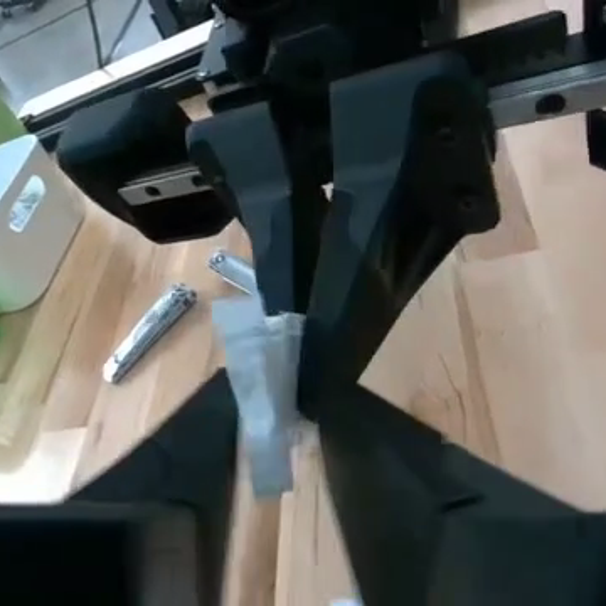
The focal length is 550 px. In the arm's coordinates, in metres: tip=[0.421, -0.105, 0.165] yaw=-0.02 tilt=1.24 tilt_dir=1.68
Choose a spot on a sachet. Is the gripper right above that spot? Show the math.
Sachet: at (265, 396)
Spot straight below the gripper: (279, 402)
Offset right in the image ≈ -0.001 m
Offset up in the image ≈ -0.006 m
Image right, in the arm's axes = (cos(yaw), sin(yaw)) = (cos(-0.02), sin(-0.02)) = (1.000, -0.020)
Image up, in the arm's axes = (-sin(yaw), cos(yaw)) = (0.020, 1.000)
Move = offset right · image right + offset up · image up = -0.001 · (1.000, -0.020) + (-0.006) · (0.020, 1.000) = (-0.001, -0.006) m
Target = tip + move = (0.421, -0.105) + (-0.001, -0.006) = (0.420, -0.111) m
Length of the move = √((-0.001)² + (-0.006)²) = 0.006 m
Lined up (within 0.02 m)? 0.006 < 0.02, so yes
